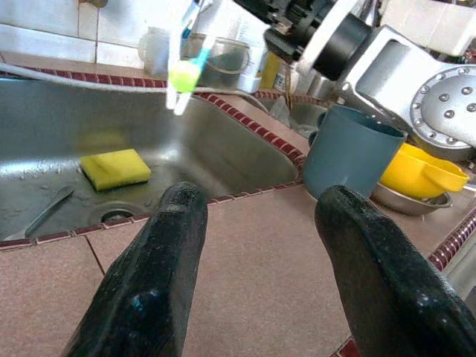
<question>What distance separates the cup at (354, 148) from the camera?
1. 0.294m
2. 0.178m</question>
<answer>1.</answer>
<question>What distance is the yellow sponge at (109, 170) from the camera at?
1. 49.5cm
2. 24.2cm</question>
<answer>1.</answer>
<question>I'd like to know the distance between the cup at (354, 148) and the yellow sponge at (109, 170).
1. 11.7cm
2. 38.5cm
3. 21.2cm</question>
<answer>2.</answer>
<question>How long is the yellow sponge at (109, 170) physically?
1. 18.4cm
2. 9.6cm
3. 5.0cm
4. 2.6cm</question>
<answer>2.</answer>
